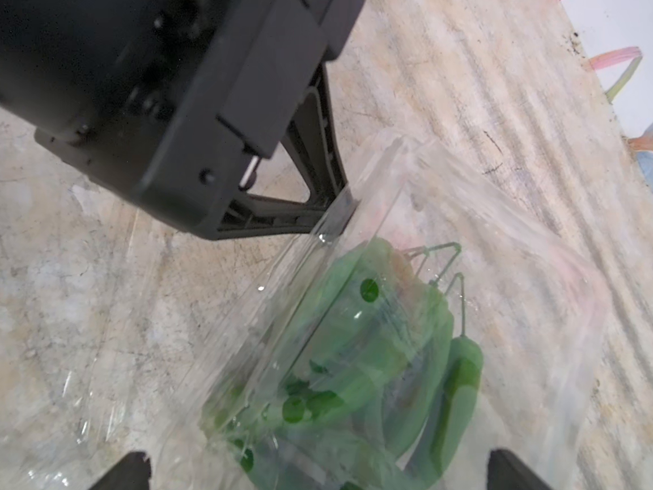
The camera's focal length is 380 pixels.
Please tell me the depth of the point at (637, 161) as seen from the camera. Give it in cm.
37.8 centimetres

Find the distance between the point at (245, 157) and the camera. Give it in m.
0.081 metres

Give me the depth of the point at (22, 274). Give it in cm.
15.7 centimetres

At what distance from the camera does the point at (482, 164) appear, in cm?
29.5 centimetres

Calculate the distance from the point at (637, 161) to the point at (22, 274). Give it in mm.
490 millimetres

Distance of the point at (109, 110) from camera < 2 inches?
No

